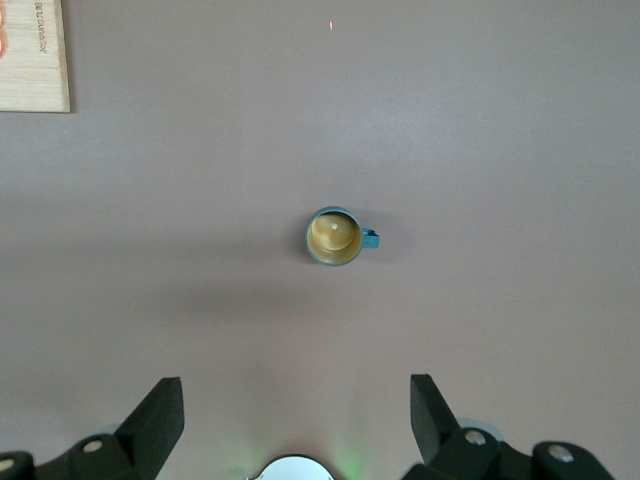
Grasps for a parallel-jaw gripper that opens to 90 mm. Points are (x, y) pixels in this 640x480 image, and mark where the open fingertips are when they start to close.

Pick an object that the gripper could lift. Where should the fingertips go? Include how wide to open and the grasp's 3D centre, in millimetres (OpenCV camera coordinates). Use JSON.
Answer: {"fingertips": [[341, 239], [357, 264]], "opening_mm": 49, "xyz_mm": [43, 17, 623]}

